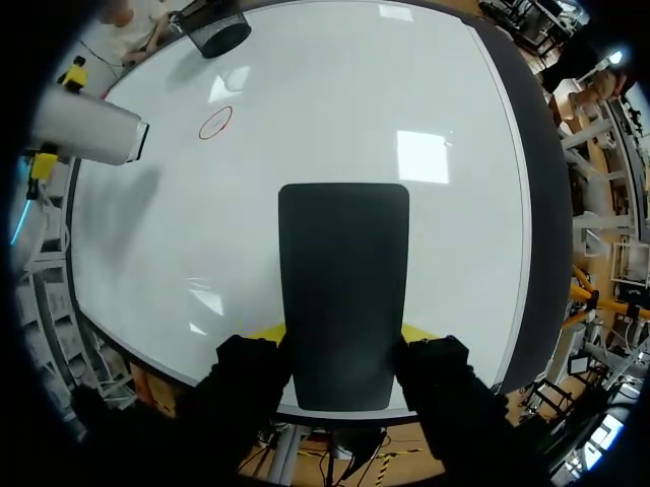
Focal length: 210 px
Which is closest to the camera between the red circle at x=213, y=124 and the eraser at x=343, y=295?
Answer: eraser
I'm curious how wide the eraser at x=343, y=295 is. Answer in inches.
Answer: 2.0
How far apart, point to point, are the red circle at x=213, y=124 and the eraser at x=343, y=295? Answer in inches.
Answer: 8.8
